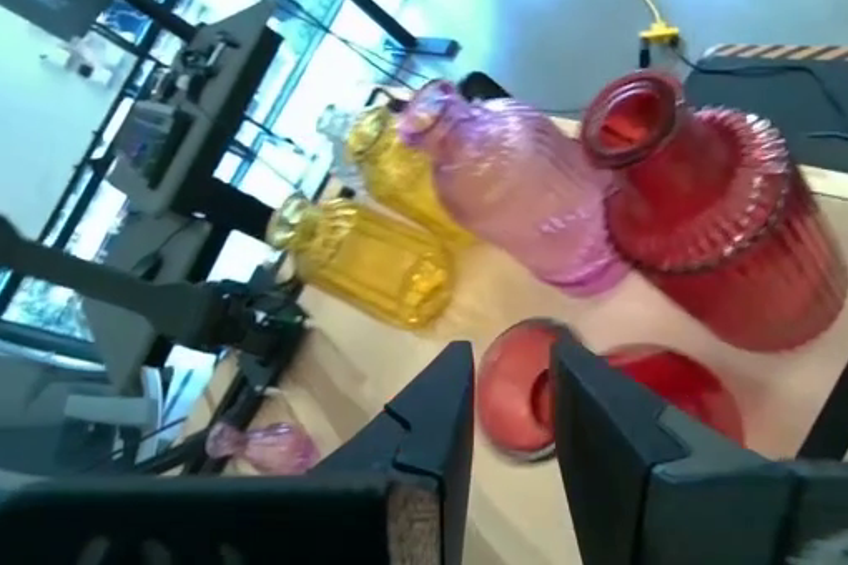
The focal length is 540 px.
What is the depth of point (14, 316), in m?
2.964
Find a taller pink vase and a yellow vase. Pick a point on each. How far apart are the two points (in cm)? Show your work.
Taller pink vase: pixel (517, 180), depth ≈ 21.5 cm
Yellow vase: pixel (369, 258), depth ≈ 30.8 cm
Gap in the image plane ≈ 8.0 cm
Depth gap = 30.8 − 21.5 = 9.3 cm
Distance = √(gap in the image plane² + depth gap²) = √(8.0² + 9.3²) = 12.3 cm
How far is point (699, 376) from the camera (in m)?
0.190
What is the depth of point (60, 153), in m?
2.806
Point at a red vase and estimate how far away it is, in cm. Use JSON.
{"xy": [717, 225], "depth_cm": 14.8}
